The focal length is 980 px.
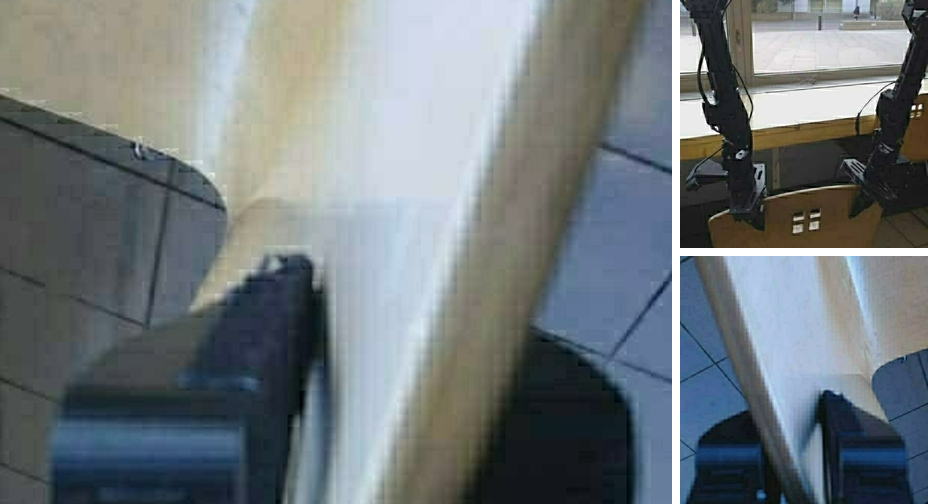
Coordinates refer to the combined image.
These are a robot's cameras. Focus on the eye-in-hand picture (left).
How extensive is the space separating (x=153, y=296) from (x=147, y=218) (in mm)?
136

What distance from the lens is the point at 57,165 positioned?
1.126 metres

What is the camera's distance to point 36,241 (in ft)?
4.017

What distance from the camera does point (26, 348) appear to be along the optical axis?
1.389 meters

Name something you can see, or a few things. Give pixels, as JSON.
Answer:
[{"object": "backrest", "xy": [457, 184]}]

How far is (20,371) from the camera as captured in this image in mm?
1434

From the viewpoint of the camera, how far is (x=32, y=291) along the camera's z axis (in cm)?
129.7

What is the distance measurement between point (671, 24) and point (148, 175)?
58.3 centimetres

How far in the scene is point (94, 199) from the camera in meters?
1.149

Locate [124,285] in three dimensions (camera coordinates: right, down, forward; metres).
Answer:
(-0.268, 0.042, 1.246)

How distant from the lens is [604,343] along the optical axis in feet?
3.696

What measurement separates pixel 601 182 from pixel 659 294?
16.0 cm

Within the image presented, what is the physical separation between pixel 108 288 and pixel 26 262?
0.357 ft

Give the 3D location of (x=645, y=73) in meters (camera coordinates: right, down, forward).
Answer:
(0.288, -0.167, 0.889)

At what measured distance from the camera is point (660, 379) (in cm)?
114.8
